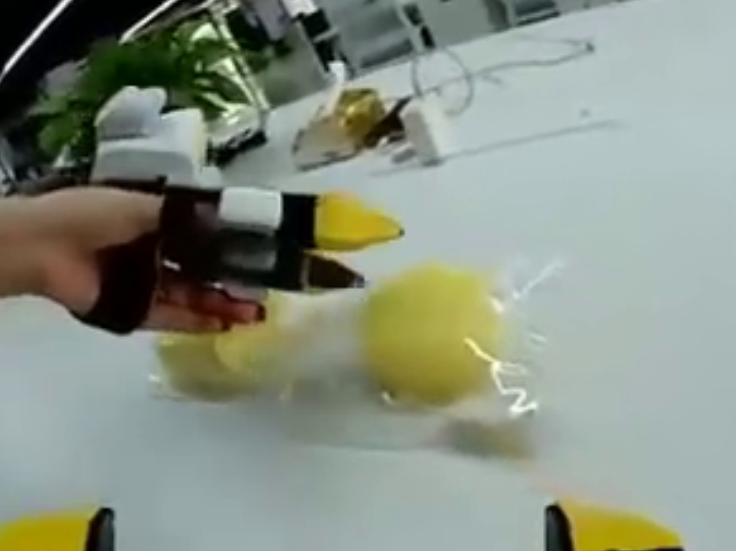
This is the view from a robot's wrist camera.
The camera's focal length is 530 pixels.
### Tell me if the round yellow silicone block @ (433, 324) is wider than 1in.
yep

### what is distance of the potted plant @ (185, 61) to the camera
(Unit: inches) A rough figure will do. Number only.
32

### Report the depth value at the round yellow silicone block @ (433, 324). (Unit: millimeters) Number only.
269

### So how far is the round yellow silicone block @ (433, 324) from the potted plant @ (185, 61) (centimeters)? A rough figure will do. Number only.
72

